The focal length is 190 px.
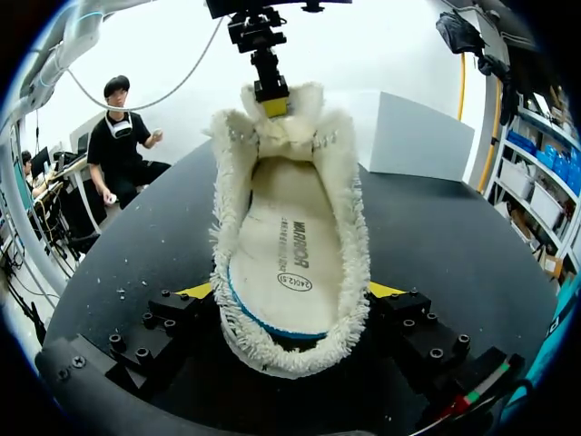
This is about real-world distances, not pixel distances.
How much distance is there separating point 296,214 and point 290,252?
0.040 m

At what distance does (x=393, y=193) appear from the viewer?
0.803 ft

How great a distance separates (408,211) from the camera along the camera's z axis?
206mm

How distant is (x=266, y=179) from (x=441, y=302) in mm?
179

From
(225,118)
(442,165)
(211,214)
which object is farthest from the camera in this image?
(442,165)

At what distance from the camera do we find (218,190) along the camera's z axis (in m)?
0.093

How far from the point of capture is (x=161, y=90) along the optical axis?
42.62 inches

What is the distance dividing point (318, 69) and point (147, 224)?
1.417 meters

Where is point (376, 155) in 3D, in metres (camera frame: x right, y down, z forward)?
(0.144, -0.099, 0.288)

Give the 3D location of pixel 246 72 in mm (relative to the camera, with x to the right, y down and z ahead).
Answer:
(-327, -1070, 1118)

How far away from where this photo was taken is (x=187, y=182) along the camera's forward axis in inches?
10.16

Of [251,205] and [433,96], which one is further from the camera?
[433,96]

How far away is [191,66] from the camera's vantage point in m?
1.018

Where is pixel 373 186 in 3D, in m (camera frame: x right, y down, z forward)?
(0.121, -0.041, 0.257)

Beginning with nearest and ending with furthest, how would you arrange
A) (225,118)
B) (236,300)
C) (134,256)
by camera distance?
(236,300), (225,118), (134,256)

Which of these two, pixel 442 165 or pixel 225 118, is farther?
pixel 442 165

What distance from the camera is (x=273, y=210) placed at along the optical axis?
14.1 cm

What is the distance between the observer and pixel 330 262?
0.339ft

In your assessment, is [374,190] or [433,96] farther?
[433,96]

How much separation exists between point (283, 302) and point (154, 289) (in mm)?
107

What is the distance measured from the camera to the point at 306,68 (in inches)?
42.05

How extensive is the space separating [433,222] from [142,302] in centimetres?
30.2

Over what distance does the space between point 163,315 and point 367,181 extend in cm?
28.8
